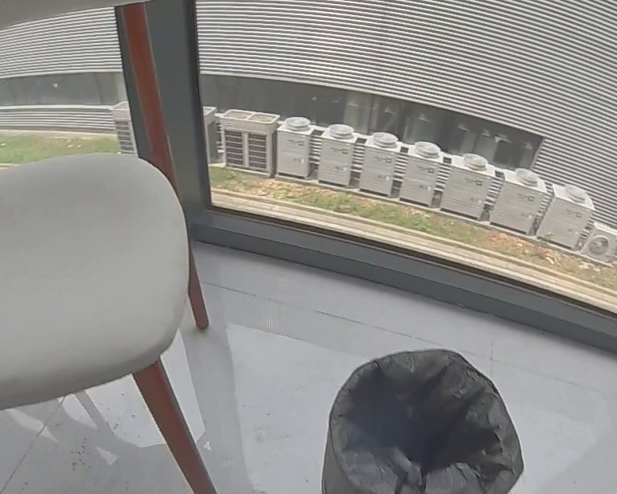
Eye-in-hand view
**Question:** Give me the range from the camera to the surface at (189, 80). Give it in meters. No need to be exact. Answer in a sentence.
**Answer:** The depth of the surface at (189, 80) is 0.87 meters.

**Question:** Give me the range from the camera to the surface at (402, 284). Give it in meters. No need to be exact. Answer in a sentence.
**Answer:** The depth of the surface at (402, 284) is 0.95 meters.

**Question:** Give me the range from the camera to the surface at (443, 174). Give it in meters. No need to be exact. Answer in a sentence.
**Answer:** The depth of the surface at (443, 174) is 0.85 meters.

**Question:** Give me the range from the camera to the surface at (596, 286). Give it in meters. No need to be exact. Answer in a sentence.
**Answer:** The depth of the surface at (596, 286) is 0.86 meters.

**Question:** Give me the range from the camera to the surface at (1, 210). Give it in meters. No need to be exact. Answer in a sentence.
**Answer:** The depth of the surface at (1, 210) is 0.39 meters.

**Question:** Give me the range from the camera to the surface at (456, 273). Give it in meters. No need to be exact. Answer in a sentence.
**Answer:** The depth of the surface at (456, 273) is 0.94 meters.

